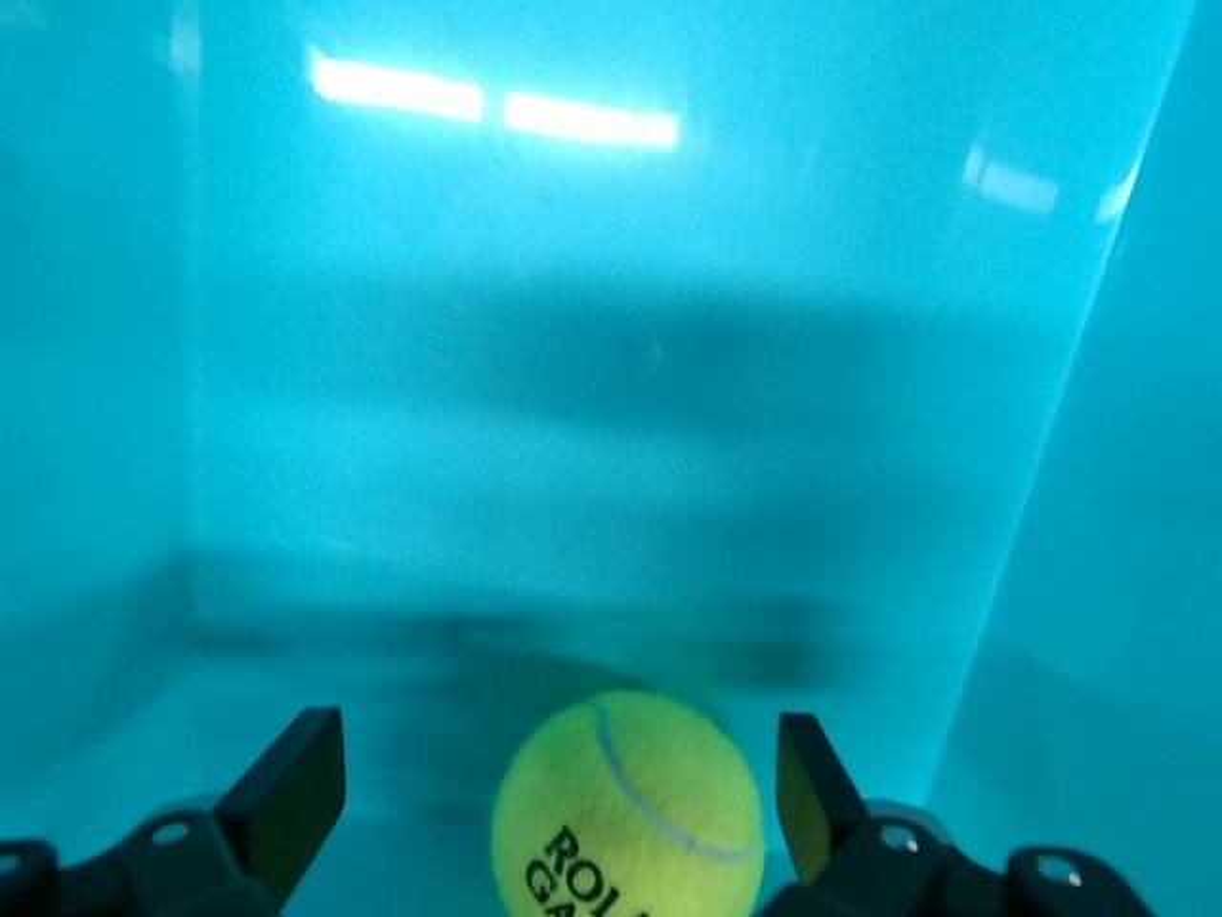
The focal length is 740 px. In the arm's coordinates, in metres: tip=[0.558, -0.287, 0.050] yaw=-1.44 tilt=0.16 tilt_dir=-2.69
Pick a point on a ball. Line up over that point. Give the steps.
Ball: at (632, 812)
Going straight down, the gripper lands at: (567, 631)
Error right in the image ~ 0.015 m
Error up in the image ~ -0.024 m
Image right, in the arm's axes = (cos(yaw), sin(yaw)) = (cos(-1.44), sin(-1.44)) = (0.130, -0.991)
Image up, in the arm's axes = (-sin(yaw), cos(yaw)) = (0.991, 0.130)
Move = error right * image right + error up * image up = 0.015 * (0.130, -0.991) + (-0.024) * (0.991, 0.130) = (-0.022, -0.018) m
Target = tip + move = (0.558, -0.287) + (-0.022, -0.018) = (0.536, -0.305) m
Distance to move = sqrt((-0.022)**2 + (-0.018)**2) = 0.028 m
Lined up already (within 0.02 m)? 0.028 >= 0.02, so no
